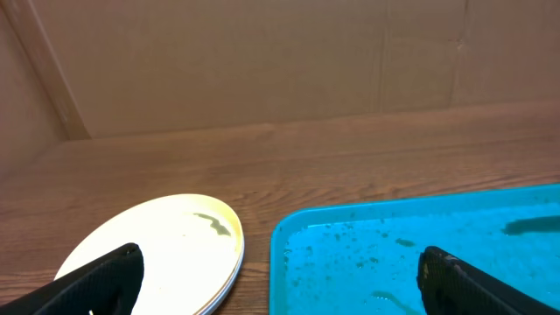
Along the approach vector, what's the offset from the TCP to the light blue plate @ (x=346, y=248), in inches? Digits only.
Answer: 6.2
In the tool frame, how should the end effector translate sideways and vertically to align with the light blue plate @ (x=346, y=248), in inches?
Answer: right: 2.7, down: 5.7
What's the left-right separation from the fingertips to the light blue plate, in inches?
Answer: right: 2.7
